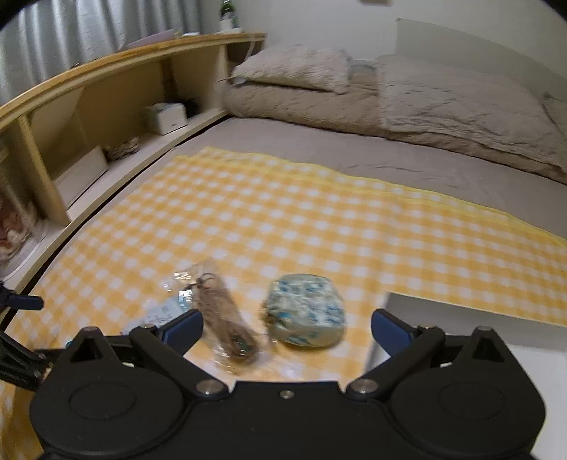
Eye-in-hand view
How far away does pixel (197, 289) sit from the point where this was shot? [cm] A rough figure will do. The z-distance from the camera to pixel (197, 289) is 31 centimeters.
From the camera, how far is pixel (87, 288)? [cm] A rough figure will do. The picture puts pixel (87, 288) at a depth of 31 centimeters.
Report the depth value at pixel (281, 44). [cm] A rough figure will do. The range from the camera to pixel (281, 44) is 77 centimeters.
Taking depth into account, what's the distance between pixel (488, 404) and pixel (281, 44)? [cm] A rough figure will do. The real-world distance between pixel (488, 404) and pixel (281, 44) is approximately 108 centimeters.
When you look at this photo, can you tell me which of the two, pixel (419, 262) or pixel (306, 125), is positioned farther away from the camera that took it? Between pixel (306, 125) and pixel (419, 262), the one that lies farther from the camera is pixel (306, 125).
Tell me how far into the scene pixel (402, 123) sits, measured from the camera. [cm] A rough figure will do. Along the camera's viewing axis, pixel (402, 123) is 65 centimeters out.
